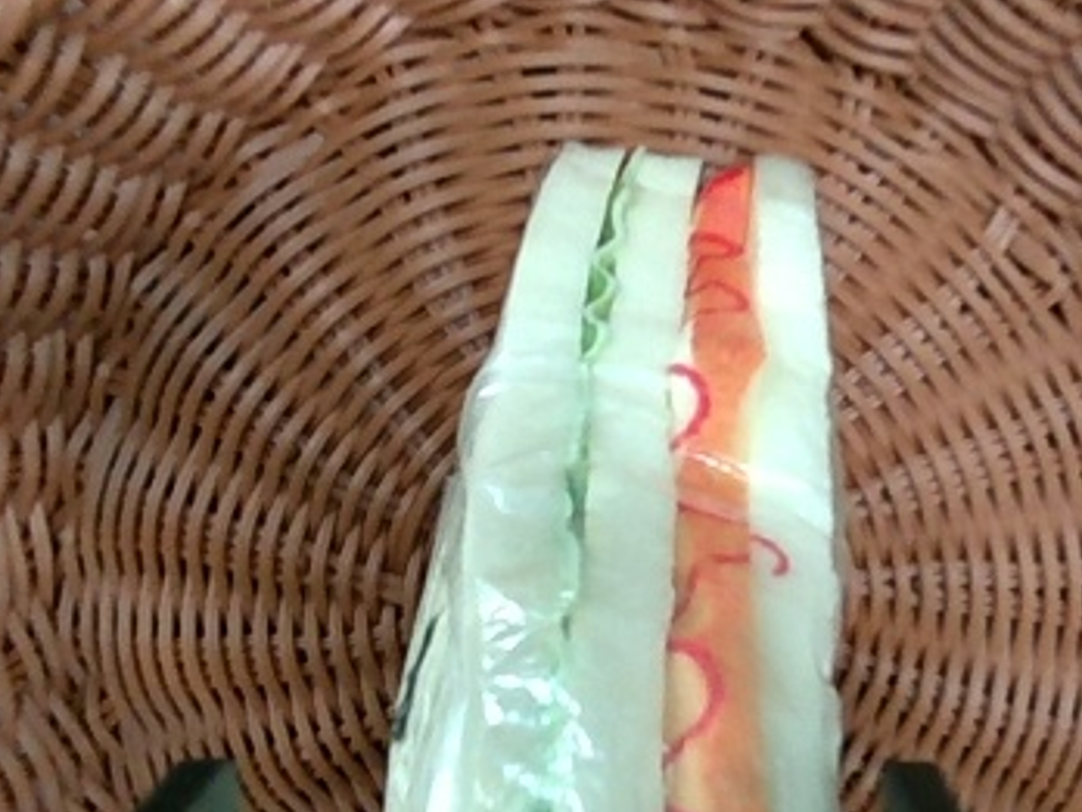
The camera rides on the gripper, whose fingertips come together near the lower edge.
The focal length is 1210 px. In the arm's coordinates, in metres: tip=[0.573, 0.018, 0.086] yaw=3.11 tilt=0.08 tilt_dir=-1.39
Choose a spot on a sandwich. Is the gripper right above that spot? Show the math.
Sandwich: at (638, 639)
Going straight down, the gripper lands at: (568, 791)
Gap right in the image: about 0.010 m
Gap up in the image: about 0.025 m
Image right, in the arm's axes = (cos(yaw), sin(yaw)) = (cos(3.11), sin(3.11)) = (-1.000, 0.032)
Image up, in the arm's axes = (-sin(yaw), cos(yaw)) = (-0.032, -1.000)
Move = gap right * image right + gap up * image up = 0.010 * (-1.000, 0.032) + 0.025 * (-0.032, -1.000) = (-0.011, -0.025) m
Target = tip + move = (0.573, 0.018) + (-0.011, -0.025) = (0.562, -0.007) m
Length of the move = sqrt((-0.011)^2 + (-0.025)^2) = 0.027 m
Lined up (within 0.02 m)? 0.027 >= 0.02, so no
